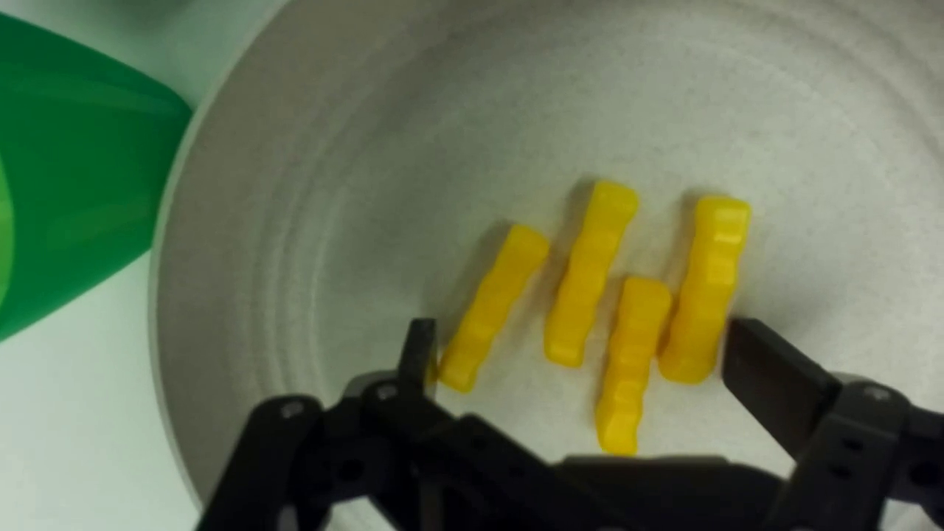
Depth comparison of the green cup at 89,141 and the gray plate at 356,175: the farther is the gray plate.
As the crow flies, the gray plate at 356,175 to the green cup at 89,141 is 6.3 cm.
